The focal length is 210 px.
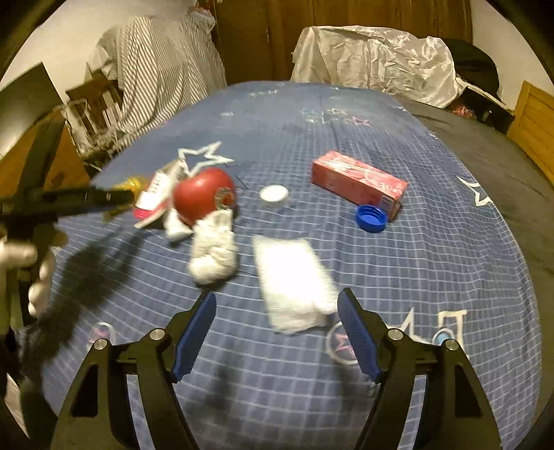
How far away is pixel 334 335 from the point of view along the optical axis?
15.3 cm

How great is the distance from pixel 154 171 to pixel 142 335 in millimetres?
309

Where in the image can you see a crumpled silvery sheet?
[374, 59]

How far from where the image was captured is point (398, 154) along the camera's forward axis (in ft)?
1.134

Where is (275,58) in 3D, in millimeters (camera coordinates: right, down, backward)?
(-12, -1531, -1353)

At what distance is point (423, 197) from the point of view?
0.854ft

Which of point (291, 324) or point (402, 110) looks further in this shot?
point (402, 110)

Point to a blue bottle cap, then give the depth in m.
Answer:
(371, 217), 0.228 m

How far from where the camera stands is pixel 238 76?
1816 mm

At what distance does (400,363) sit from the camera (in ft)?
0.180

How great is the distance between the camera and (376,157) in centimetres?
33.4

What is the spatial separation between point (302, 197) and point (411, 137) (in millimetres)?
387

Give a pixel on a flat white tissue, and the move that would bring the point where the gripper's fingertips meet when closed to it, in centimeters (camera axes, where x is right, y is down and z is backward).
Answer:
(294, 280), offset (1.2, -0.3, -2.8)

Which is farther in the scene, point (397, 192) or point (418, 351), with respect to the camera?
point (397, 192)

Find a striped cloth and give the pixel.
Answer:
[156, 69]

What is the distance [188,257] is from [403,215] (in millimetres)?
262

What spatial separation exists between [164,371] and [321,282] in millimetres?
126

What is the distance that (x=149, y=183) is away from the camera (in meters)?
0.271

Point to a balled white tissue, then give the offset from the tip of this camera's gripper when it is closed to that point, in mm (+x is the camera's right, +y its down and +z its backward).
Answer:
(215,253), offset (-53, -23, -45)

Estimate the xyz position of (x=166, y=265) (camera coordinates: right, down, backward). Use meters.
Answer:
(-0.117, 0.030, -0.201)

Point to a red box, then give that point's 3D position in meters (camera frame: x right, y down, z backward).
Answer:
(360,180), at (0.101, -0.068, -0.238)

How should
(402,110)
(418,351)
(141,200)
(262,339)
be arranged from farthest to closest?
1. (402,110)
2. (141,200)
3. (262,339)
4. (418,351)

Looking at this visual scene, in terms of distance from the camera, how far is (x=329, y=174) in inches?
10.27
